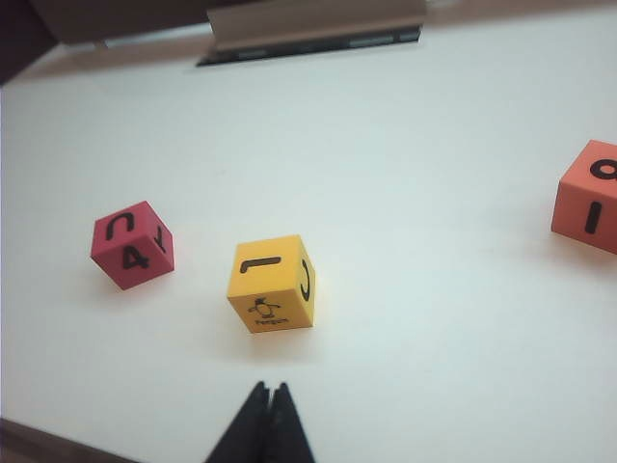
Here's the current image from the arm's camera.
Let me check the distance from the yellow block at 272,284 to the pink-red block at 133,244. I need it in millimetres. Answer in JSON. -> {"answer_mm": 150}
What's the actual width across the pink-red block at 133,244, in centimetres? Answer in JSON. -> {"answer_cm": 7.2}
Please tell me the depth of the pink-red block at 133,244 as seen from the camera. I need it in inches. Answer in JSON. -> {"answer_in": 14.9}
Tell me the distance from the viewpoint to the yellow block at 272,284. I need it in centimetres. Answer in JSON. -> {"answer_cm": 30.2}
